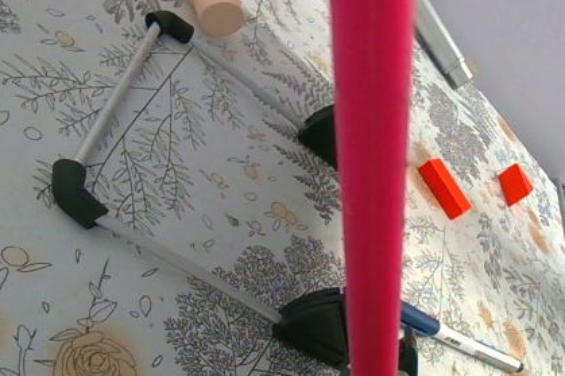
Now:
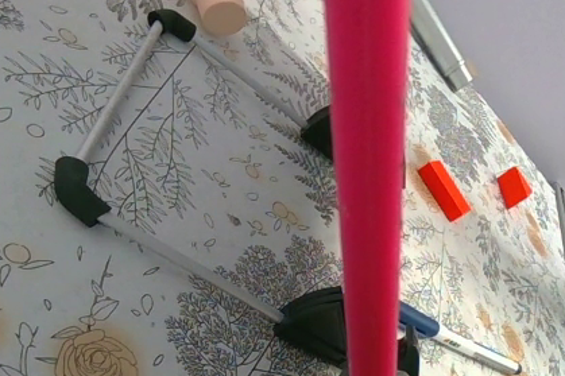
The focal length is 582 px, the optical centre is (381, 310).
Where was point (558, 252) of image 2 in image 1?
[561, 249]
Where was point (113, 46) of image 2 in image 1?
[111, 48]
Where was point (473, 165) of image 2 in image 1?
[474, 162]
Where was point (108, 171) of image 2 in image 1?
[106, 173]
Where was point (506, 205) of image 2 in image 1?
[507, 202]
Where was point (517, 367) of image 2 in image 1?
[518, 364]
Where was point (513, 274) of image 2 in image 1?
[514, 271]
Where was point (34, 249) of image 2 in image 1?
[32, 252]
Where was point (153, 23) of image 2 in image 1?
[150, 25]
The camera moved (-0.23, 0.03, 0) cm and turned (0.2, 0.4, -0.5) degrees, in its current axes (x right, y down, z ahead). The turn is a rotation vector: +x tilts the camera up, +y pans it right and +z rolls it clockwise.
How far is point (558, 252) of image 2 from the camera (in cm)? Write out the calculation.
In image 1: (561, 249)
Lens distortion: small
Corrected for the turn = (561, 249) rotated by (-0.2, -0.4, 0.5) degrees = (557, 253)
Shift in x = 557 - 558 = -1 px, too small to triangulate
Depth by eye ≈ 69.3 cm
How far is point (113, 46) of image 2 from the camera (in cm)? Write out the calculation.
In image 1: (111, 48)
Lens distortion: small
Corrected for the turn = (111, 48) rotated by (-0.2, -0.4, 0.5) degrees = (109, 47)
Shift in x = 109 - 113 = -4 px, too small to triangulate
Depth by eye ≈ 25.9 cm
